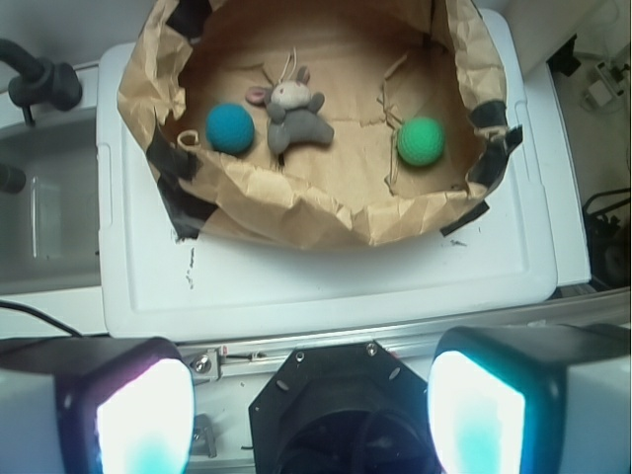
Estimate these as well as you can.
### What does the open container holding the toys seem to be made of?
Crinkled brown paper

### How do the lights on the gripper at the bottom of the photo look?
Very bright and overexposed

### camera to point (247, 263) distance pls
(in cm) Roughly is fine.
30

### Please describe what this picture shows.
A robot gripper's camera looks down at a brown paper container on a white surface, with a gray stuffed animal, a blue ball and a green ball inside.

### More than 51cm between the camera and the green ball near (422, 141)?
no

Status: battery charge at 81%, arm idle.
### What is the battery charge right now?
The battery charge is at 81%.

